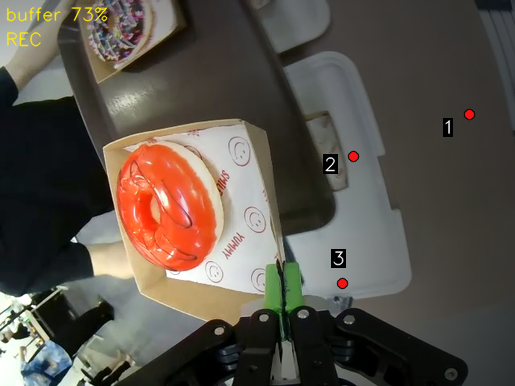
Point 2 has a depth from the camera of 0.457 m.
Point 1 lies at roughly 0.368 m from the camera.
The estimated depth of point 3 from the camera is 0.559 m.
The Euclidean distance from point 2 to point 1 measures 0.215 m.
